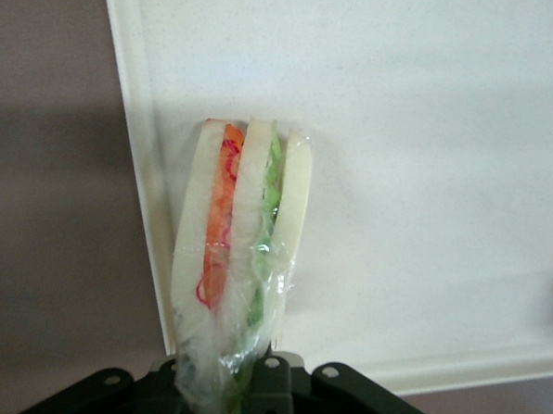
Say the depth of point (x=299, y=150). 16.8 cm
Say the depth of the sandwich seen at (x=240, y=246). 12.7 cm
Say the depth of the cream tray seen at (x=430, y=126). 19.6 cm
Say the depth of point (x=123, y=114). 17.9 cm
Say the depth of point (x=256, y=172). 14.6 cm
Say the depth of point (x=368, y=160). 19.8 cm
